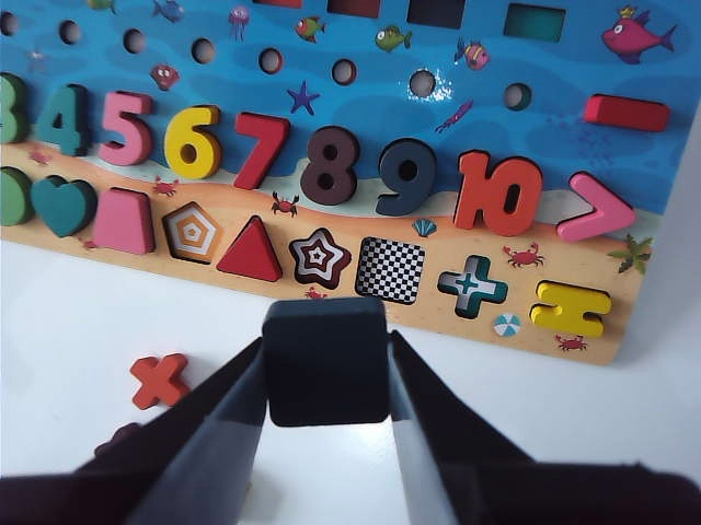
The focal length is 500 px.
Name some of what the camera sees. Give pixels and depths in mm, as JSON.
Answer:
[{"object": "flat dark navy-grey wooden cube", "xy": [326, 361], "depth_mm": 112}]

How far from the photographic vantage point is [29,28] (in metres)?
0.27

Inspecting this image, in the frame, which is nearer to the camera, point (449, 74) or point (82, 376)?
point (449, 74)

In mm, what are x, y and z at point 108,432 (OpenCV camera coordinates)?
(-143, 100, 289)

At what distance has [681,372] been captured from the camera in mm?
261

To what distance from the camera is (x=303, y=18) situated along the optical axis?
241 mm

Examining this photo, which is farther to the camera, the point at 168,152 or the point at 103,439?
the point at 103,439

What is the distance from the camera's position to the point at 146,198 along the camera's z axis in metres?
0.28

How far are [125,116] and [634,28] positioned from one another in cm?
24.9

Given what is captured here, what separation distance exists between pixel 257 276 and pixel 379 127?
10.2cm

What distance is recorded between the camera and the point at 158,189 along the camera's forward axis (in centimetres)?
27.7

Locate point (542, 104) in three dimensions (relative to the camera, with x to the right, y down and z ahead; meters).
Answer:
(0.086, -0.072, 0.231)

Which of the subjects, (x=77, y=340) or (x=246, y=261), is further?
(x=77, y=340)

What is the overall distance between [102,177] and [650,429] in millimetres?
326

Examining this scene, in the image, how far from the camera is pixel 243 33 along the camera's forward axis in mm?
248

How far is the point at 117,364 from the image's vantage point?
292mm

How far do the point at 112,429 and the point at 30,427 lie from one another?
0.170ft

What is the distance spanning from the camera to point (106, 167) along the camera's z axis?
0.919ft
